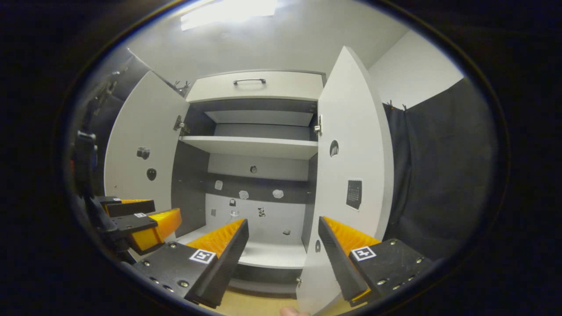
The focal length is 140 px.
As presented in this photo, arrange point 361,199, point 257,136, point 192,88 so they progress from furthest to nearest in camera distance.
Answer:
point 257,136 → point 192,88 → point 361,199

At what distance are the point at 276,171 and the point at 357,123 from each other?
525mm

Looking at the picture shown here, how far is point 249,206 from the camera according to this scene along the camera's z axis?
0.63m

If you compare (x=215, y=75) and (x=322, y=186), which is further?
(x=215, y=75)

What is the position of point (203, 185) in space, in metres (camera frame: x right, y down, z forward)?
(-0.379, 0.139, 0.602)

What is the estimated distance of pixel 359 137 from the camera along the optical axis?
6.23 inches

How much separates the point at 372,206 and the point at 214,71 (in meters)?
2.45

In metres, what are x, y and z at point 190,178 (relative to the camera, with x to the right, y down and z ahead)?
(-0.375, 0.084, 0.492)

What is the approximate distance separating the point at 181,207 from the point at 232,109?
1.559 feet

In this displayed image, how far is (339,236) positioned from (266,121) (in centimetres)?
59.9

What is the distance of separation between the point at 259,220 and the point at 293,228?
170mm

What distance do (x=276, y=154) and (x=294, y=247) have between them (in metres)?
0.46

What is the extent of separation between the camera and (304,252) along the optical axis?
1.423ft

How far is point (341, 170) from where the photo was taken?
8.39 inches

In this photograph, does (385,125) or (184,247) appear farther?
(385,125)

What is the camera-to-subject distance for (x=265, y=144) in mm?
412

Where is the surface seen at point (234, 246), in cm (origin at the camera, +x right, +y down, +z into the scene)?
(-3.9, 8.2, 9.3)

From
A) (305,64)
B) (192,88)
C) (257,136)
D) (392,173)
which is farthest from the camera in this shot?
(305,64)

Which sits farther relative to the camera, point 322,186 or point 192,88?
point 192,88

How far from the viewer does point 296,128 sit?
0.65 m

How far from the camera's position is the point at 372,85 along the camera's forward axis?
124 mm

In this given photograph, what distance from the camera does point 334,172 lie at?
242 millimetres

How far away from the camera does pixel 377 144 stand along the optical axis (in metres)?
0.12
